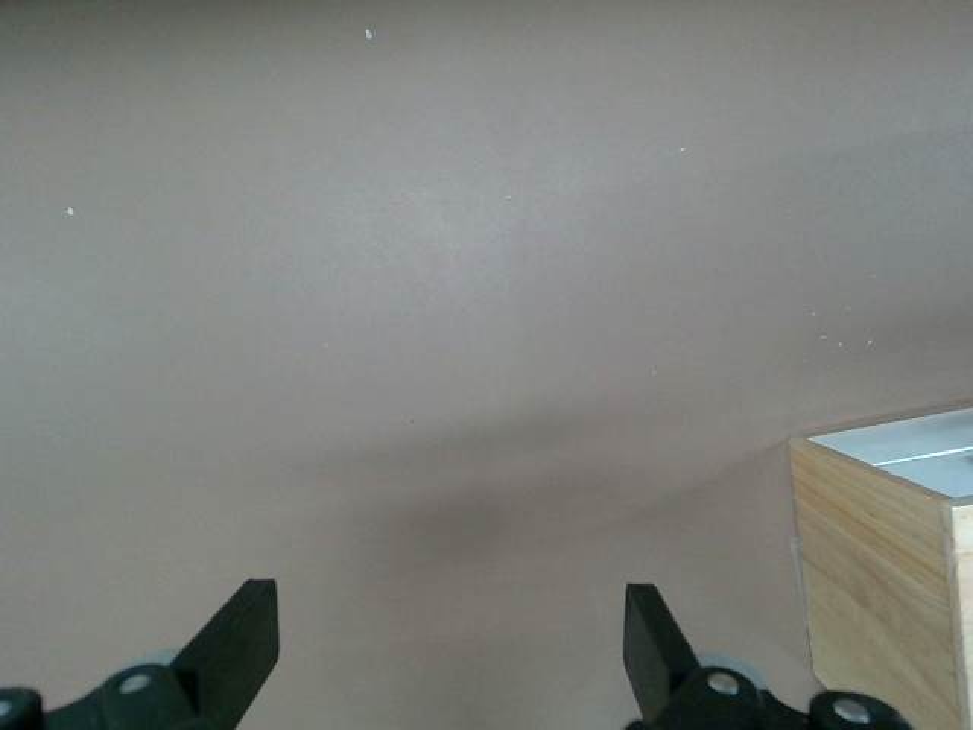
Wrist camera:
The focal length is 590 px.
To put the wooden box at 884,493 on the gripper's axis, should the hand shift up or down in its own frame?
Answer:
Shift down.
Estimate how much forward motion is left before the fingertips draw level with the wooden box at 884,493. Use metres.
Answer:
About 0.286 m along the axis.
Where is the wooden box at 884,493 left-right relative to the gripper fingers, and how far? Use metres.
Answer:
Should be 0.315 m right.
